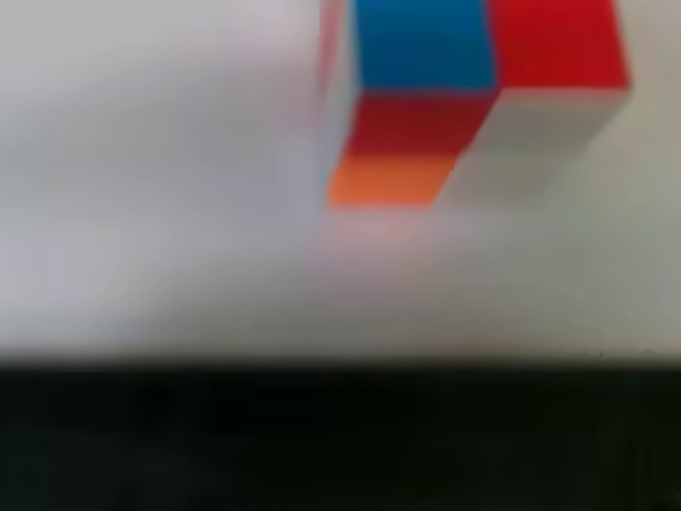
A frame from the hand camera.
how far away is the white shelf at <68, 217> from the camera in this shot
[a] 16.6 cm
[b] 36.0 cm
[a] 16.6 cm
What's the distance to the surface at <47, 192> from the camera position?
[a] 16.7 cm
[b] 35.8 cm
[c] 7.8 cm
[a] 16.7 cm
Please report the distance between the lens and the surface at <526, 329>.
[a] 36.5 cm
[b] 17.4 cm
[b] 17.4 cm
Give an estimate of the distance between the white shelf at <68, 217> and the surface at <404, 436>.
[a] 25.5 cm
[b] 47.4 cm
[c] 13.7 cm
[c] 13.7 cm
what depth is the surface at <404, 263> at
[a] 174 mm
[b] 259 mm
[a] 174 mm
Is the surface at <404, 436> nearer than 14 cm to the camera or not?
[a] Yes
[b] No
[b] No
